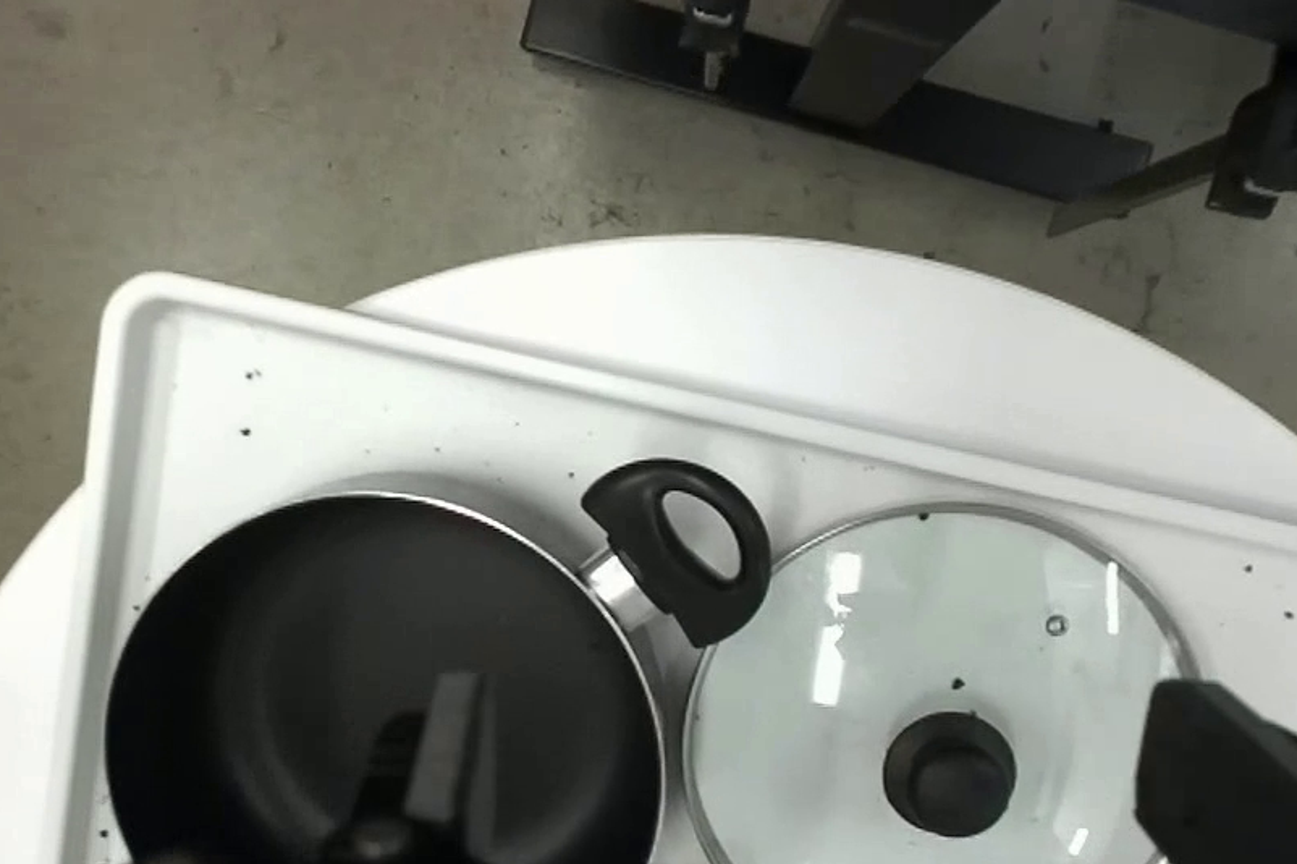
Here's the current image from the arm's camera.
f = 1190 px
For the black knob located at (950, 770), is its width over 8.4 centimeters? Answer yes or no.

No

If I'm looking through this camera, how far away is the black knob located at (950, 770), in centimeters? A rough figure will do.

55 centimeters

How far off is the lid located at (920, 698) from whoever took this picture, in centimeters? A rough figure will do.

59 centimeters

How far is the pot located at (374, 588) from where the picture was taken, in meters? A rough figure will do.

0.61 meters

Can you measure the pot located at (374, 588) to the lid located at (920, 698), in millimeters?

281 millimeters

